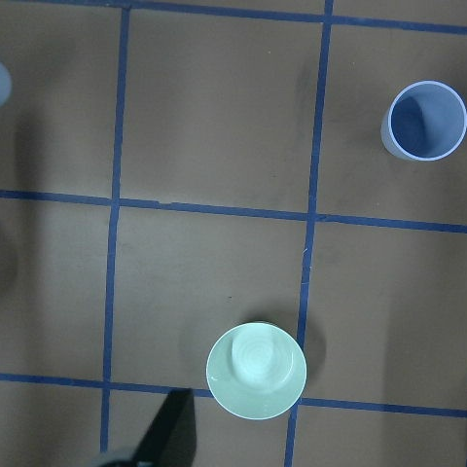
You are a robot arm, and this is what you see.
A grasp on the mint-green bowl at pixel x=256, y=370 requires a jaw opening of about twelve centimetres.
